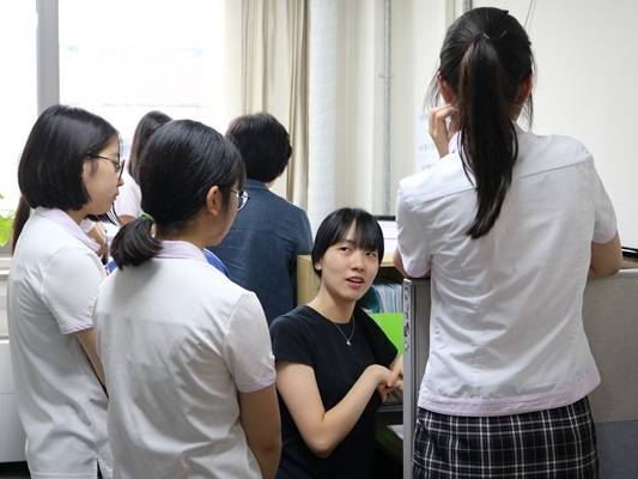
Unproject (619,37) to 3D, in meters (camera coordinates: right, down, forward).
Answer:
(0.83, -0.56, 2.31)

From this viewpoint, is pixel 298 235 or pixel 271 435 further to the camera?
pixel 298 235

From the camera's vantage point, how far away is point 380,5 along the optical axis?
3934 millimetres

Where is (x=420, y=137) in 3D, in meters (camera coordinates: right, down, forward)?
(0.46, -0.46, 3.74)

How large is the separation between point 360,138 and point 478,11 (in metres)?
2.76

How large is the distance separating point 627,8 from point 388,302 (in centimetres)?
107

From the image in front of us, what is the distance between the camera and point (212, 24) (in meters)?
4.03

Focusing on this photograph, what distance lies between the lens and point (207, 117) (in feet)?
13.4

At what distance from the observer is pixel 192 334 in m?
1.26

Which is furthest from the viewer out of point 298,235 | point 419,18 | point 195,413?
point 419,18

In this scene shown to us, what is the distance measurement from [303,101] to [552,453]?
2.93 m

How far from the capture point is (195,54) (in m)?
4.08

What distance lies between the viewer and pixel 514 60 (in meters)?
1.34

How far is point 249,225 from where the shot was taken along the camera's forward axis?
2567mm

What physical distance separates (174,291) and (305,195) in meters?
2.79

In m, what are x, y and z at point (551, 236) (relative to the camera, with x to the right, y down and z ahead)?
(0.37, 0.00, 1.32)

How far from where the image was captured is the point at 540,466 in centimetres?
134

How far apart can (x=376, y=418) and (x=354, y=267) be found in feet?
1.23

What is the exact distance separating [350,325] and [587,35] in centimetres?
122

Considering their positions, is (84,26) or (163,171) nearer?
(163,171)

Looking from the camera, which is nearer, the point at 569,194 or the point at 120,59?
the point at 569,194

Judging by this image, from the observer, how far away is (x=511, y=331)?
4.36ft

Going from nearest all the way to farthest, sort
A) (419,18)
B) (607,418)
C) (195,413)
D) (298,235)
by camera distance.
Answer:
(195,413) → (607,418) → (298,235) → (419,18)
